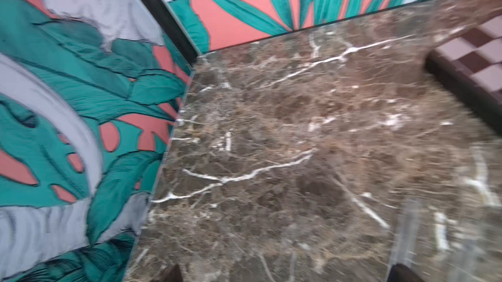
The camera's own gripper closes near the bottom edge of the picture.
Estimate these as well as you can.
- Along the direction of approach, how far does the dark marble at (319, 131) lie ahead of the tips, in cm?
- 25.1 cm
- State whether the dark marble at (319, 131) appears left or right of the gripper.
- right
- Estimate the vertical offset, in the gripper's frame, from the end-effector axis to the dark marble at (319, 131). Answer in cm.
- 3.1 cm down
